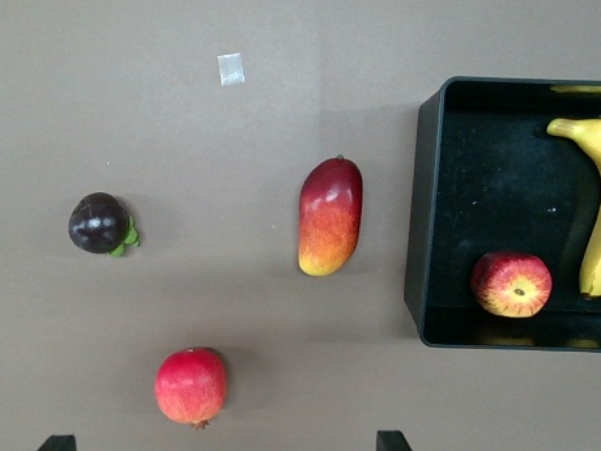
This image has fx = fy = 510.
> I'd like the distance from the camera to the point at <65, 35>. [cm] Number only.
50.7
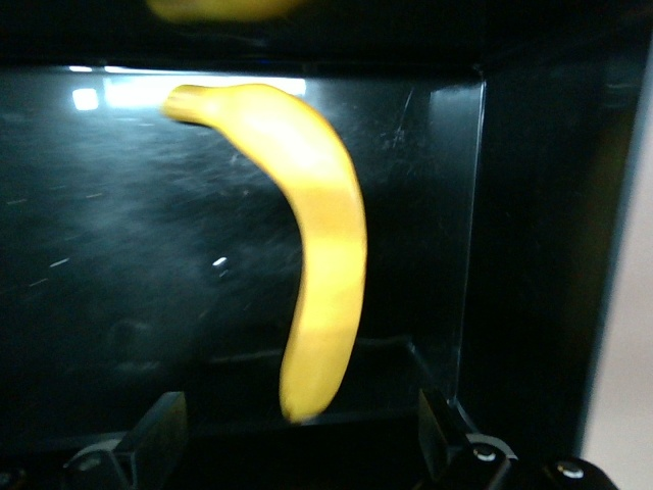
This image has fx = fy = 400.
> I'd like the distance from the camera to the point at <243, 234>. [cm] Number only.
22.9
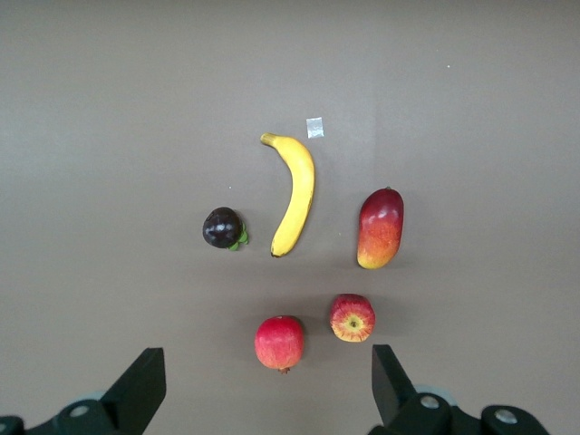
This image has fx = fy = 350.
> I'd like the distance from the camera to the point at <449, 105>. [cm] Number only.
51.6
